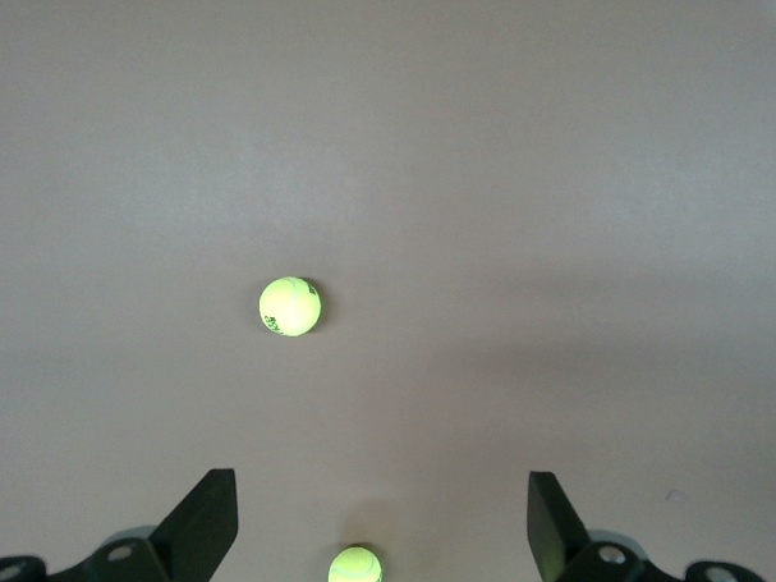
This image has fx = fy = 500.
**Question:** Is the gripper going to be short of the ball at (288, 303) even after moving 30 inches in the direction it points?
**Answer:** No.

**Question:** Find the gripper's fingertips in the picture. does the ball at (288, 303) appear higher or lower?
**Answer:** Higher.

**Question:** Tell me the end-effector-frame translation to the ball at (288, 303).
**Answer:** 5.1 inches left, then 1.5 inches up, then 15.3 inches forward.

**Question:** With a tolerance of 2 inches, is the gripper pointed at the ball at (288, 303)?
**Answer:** No.

